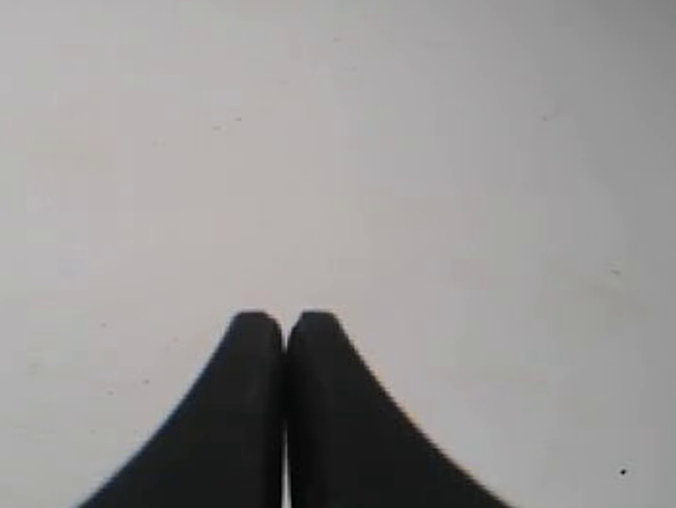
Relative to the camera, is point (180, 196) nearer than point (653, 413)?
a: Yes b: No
b
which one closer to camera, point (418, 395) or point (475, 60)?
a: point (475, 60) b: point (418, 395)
b
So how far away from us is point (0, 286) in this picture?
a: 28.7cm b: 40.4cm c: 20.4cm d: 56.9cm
b
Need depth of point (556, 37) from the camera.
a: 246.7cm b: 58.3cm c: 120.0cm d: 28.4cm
b
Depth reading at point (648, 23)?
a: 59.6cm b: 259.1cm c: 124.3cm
a
